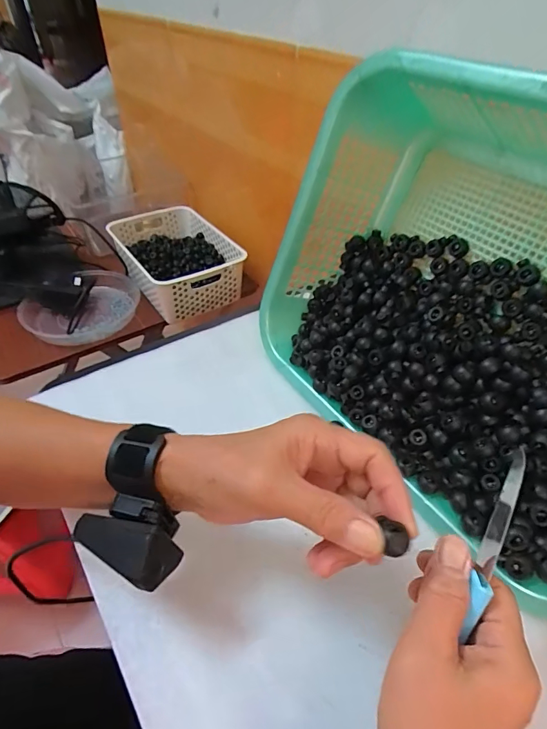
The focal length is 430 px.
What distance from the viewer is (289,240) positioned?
1.518ft

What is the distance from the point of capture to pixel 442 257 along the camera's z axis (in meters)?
0.414

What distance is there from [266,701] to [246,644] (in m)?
0.033

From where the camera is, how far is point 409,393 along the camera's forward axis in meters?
0.389

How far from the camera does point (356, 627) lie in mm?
287

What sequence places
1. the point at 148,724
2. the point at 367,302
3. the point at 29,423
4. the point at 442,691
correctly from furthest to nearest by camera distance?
the point at 367,302, the point at 29,423, the point at 148,724, the point at 442,691

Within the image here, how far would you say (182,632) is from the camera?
0.291 meters

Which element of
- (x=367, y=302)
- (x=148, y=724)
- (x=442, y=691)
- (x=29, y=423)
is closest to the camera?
(x=442, y=691)

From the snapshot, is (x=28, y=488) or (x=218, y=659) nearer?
(x=218, y=659)

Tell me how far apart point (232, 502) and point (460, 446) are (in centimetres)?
20.9

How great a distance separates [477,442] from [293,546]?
0.549ft

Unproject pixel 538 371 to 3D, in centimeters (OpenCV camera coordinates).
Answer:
(21.6, 0.6, 35.1)

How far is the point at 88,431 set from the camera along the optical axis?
295 mm

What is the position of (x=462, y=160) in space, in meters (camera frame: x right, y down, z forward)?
(0.179, -0.193, 0.409)

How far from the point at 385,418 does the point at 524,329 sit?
137 mm

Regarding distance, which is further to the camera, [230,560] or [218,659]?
[230,560]

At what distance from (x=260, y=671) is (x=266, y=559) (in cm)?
6.9

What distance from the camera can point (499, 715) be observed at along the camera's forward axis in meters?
0.187

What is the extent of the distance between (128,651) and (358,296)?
14.23 inches

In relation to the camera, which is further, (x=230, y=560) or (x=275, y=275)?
(x=275, y=275)

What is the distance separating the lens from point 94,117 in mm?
1575

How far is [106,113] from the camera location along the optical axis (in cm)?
167.4

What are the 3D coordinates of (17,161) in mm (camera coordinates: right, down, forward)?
(-969, -768, 1633)
